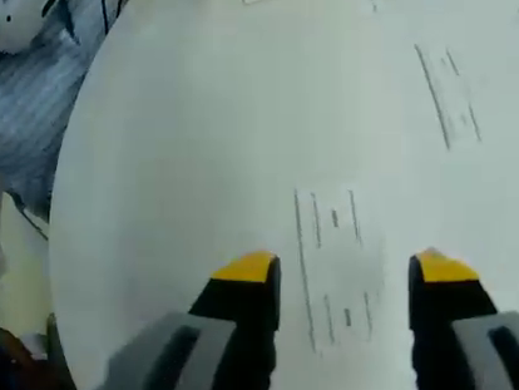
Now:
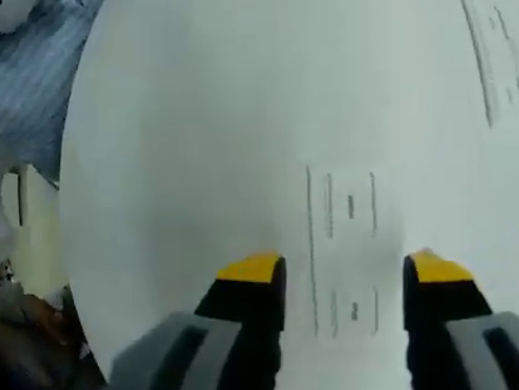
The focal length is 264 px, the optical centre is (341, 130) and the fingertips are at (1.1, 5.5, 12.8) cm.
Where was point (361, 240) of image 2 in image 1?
[347, 249]
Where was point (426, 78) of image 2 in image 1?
[390, 113]
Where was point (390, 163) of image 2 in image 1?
[366, 182]
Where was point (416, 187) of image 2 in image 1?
[391, 201]
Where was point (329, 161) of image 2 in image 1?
[312, 182]
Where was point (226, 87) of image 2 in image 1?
[218, 123]
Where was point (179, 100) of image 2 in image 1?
[174, 134]
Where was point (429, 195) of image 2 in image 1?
[403, 207]
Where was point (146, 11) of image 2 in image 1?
[142, 58]
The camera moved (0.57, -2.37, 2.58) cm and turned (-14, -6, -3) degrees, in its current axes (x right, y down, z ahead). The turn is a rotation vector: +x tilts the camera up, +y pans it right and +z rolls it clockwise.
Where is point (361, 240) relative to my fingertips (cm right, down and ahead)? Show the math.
Match in image 1: (347, 249)
Lens distortion: small
Without the rotation = (347, 249) rotated by (14, 6, 3) degrees = (369, 179)
Shift in y = 179 − 240 = -61 px
Pixels from centre = 179 − 130 = 49 px
Depth = (focal length × move down − pixels from centre × move ahead) / shift = (264 × (-2.37) − 49 × 2.58) / (-61) = (-625.68 − 126.42) / (-61) = -752.1 / (-61) = 12.3 cm
Right of the camera ≈ 1.0 cm
Down from the camera ≈ 5.5 cm
From the fingertips = (right, down, depth) − fingertips = (1.0, 5.5, 12.3) − (1.1, 5.5, 12.8) = (-0.1, 0.0, -0.5) cm
Would closing now pinch that exact spot? yes
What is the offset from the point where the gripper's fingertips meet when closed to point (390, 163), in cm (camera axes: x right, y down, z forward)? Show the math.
Match in image 1: (366, 182)
Lens distortion: small
Without the rotation = (366, 182) rotated by (14, 6, 3) degrees = (393, 119)
Shift in y = 119 − 163 = -44 px
Pixels from centre = 119 − 130 = -11 px
Depth = (focal length × move down − pixels from centre × move ahead) / shift = (264 × (-2.37) − (-11) × 2.58) / (-44) = (-625.68 − (-28.38)) / (-44) = -597.3 / (-44) = 13.6 cm
Right of the camera = (x − centre x) × depth / focal length = (390 − 341) × 13.6 / 264 = 2.5 cm
Down from the camera = (y − centre y) × depth / focal length = (163 − 130) × 13.6 / 264 = 1.7 cm
From the fingertips = (right, down, depth) − fingertips = (2.5, 1.7, 13.6) − (1.1, 5.5, 12.8) = (1.4, -3.8, 0.8) cm
Would closing now pinch that exact spot? no
